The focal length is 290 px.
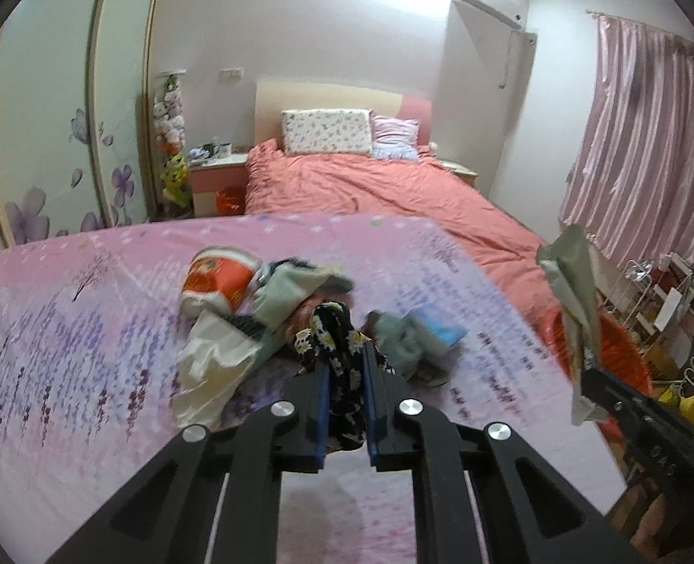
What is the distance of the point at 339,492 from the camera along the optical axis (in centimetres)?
16.4

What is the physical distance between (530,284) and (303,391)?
1.032 meters

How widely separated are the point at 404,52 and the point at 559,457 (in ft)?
8.550

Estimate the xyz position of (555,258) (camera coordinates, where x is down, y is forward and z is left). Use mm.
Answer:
(-18, 176, -157)

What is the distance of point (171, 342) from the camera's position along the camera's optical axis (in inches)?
9.58

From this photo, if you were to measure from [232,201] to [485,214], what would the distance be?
1502 millimetres

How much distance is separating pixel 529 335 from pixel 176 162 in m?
2.189

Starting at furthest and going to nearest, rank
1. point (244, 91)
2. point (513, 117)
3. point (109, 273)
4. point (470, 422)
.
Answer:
point (513, 117) → point (244, 91) → point (109, 273) → point (470, 422)

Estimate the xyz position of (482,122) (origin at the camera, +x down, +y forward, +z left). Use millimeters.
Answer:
(-1597, 2334, -1357)

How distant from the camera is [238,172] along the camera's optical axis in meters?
1.729

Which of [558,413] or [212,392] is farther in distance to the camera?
[558,413]

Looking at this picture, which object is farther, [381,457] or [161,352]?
[161,352]

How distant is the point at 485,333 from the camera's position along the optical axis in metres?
0.311

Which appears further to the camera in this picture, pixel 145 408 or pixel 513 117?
pixel 513 117

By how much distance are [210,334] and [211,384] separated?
0.157 feet

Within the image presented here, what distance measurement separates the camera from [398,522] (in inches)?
5.78

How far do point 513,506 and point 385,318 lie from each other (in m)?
0.209

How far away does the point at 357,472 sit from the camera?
0.178 m

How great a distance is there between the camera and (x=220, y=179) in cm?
172.9

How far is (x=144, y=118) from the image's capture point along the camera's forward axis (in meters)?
1.435

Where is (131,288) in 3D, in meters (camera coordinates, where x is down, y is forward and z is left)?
(0.007, 0.292, 0.275)

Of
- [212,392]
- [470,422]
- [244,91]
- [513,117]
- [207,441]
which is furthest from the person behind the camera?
[513,117]

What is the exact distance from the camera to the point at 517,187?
99.26 inches
